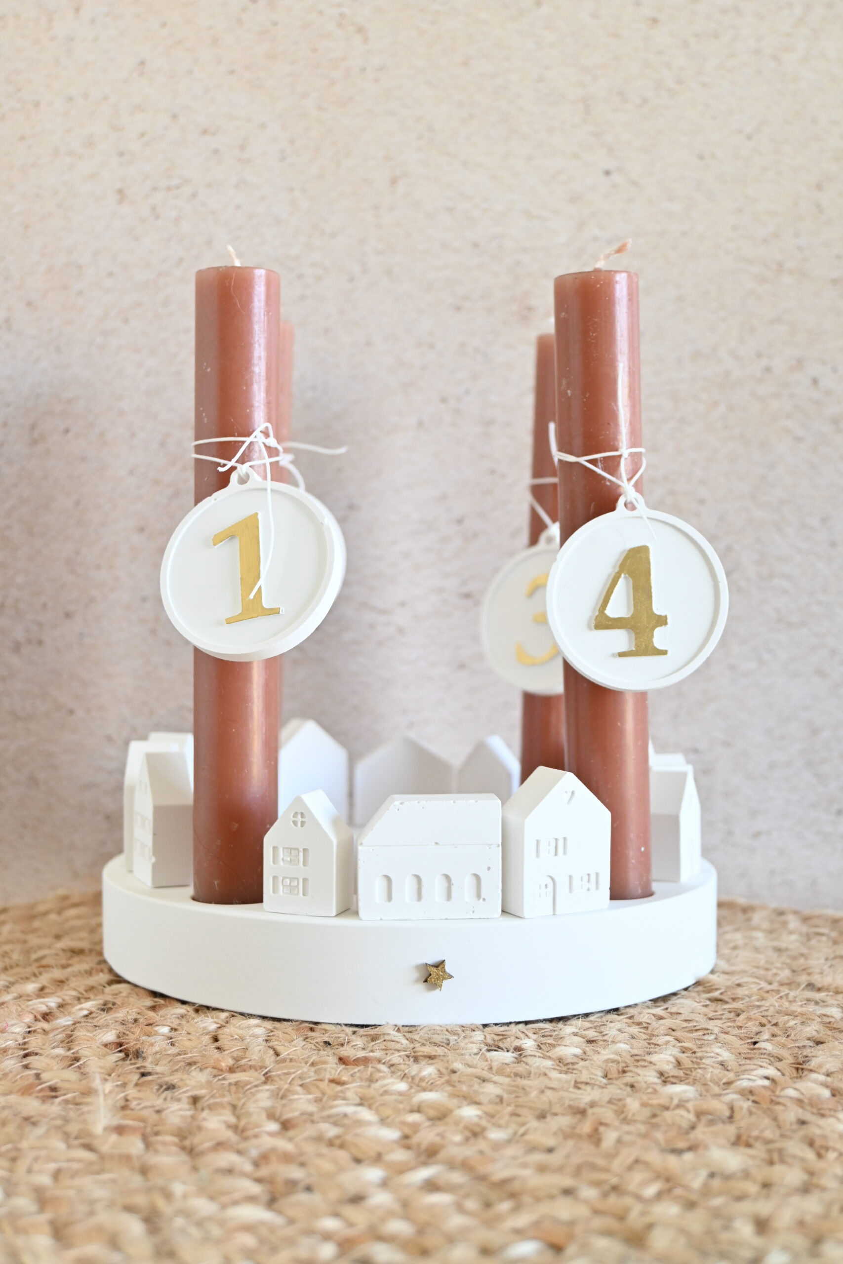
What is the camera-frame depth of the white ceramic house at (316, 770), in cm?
60.0
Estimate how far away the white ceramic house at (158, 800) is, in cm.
52.6
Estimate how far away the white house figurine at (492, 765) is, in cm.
60.2
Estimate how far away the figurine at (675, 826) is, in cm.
49.7
